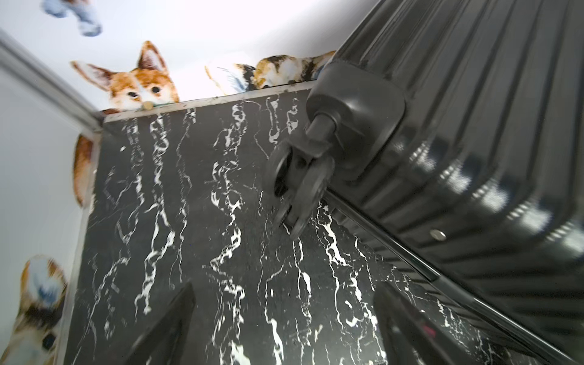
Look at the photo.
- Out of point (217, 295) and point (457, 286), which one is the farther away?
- Point (217, 295)
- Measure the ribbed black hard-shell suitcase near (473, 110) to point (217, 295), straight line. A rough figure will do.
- 14 inches
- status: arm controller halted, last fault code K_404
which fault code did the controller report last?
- K_404
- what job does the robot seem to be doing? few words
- Possibly moving or handling luggage
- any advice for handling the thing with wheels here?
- Keep a firm hold on it so it doesn't roll away on its wheels.
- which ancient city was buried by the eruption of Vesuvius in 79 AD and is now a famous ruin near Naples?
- Pompeii
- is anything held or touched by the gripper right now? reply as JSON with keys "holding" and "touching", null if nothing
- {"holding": null, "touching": null}
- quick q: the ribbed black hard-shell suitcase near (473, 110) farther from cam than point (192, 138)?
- Nope
